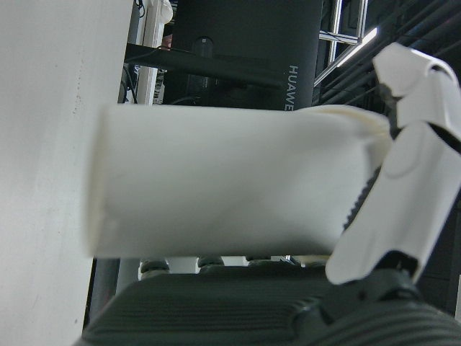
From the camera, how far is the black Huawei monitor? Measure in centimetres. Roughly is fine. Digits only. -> 70
